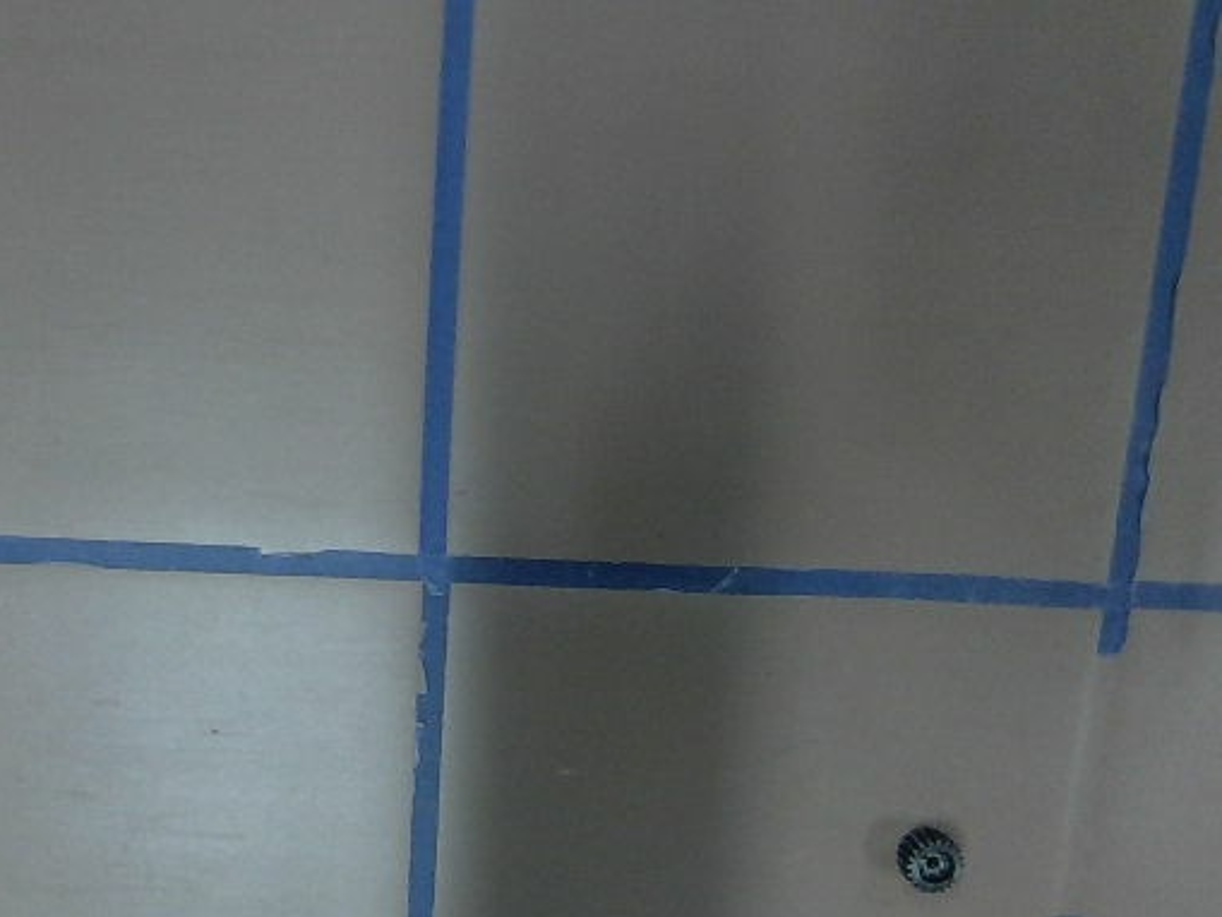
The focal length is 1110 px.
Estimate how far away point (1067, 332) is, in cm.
36.2
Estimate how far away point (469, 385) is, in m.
0.369
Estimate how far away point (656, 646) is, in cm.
38.3
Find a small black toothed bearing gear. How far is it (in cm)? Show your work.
Position in the image: (930, 858)
Edge pixels: (905, 835), (954, 884)
Size in pixels = √((954 - 905)² + (884 - 835)²) = 69 px
Actual size ≈ 2.5 cm
Distance = focal length × actual size / size in pixels = 1110 × 2.5 / 69 = 40.2 cm
